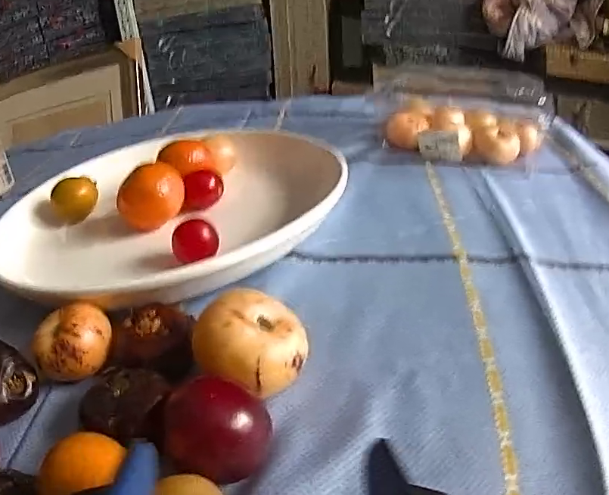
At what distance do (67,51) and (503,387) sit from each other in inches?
65.14

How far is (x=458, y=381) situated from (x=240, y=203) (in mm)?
211

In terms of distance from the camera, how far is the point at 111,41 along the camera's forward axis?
1341mm

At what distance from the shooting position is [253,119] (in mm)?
559

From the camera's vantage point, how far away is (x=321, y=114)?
55.6cm

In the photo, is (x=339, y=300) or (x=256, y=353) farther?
(x=339, y=300)

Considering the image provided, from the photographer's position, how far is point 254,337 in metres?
0.17

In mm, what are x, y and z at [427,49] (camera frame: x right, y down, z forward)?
(354, -571, 1210)

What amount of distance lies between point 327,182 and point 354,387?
0.16m

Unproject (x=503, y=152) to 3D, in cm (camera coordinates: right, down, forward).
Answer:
(18.2, -9.3, 39.5)

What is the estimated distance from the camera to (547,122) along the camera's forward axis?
354mm

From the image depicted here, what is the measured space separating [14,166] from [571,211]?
2.160ft

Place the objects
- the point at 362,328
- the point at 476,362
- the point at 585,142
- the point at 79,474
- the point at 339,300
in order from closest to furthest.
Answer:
the point at 79,474, the point at 476,362, the point at 362,328, the point at 339,300, the point at 585,142

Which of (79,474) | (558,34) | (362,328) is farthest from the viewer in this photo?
(558,34)

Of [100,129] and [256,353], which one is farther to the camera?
[100,129]

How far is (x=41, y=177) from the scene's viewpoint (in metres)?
0.50

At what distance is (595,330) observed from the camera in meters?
0.21

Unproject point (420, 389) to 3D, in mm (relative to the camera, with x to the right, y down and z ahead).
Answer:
(50, 59, 188)

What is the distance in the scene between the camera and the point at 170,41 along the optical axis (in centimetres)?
129.8

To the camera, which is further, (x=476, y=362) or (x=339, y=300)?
(x=339, y=300)

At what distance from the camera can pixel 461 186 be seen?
1.196ft

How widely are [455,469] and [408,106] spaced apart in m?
0.38

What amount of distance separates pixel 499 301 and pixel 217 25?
1294 millimetres
